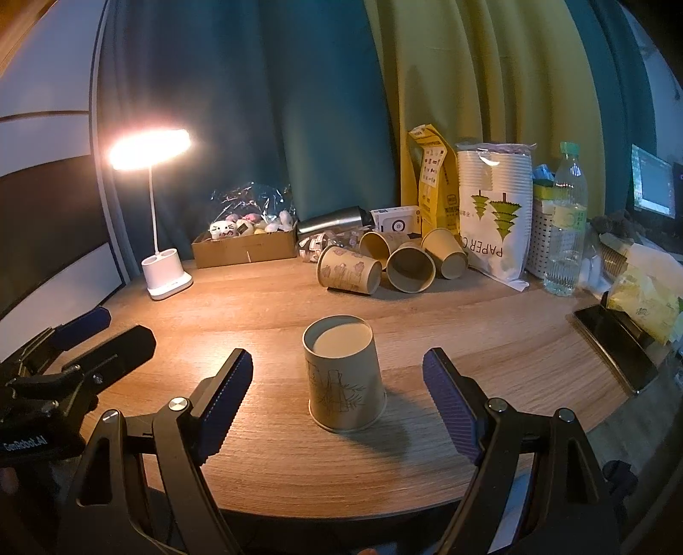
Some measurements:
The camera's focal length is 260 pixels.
**What's the camera depth reading for the metal flask seen at (333, 218), in millimetres? A rough figure will do. Use a full sentence.**
The camera is separated from the metal flask seen at (333, 218) by 597 millimeters.

**how far away is the tan paper cup seen at (344, 378) from the metal flask seen at (333, 218)
Answer in millimetres. A rough figure will do. Use a full sentence.**
A string stretched from the metal flask seen at (333, 218) to the tan paper cup seen at (344, 378) would measure 469 millimeters.

**Next, the distance between the wooden table seen at (265, 308) and the lit desk lamp seen at (167, 278). Answer in millimetres. A rough figure will do. Use a full sentence.**
The distance separating the wooden table seen at (265, 308) and the lit desk lamp seen at (167, 278) is roughly 275 millimeters.

**What is the depth value of the wooden table seen at (265, 308), in millimetres? A rough figure will do. Use a full sentence.**
From the viewpoint of this photo, the wooden table seen at (265, 308) is 405 millimeters away.

**Relative to the camera, is the lit desk lamp seen at (167, 278) nearer than the paper cup bag seen at (495, 214)?**
No

**From this vantage point, how far off is the tan paper cup seen at (344, 378), in millimetres? A rough figure will do. Use a full sentence.**
The distance from the camera to the tan paper cup seen at (344, 378) is 179 millimeters.

**Can you tell how far pixel (140, 388) is from the camera, in millimetres? A rough figure will do. Use a full sentence.**
Pixel (140, 388) is at a depth of 243 millimeters.

**need distance the paper cup bag seen at (495, 214) to pixel (440, 101)
Answer in millimetres. A rough figure will do. Use a full sentence.**
The real-world distance between the paper cup bag seen at (495, 214) and pixel (440, 101) is approximately 352 millimeters.

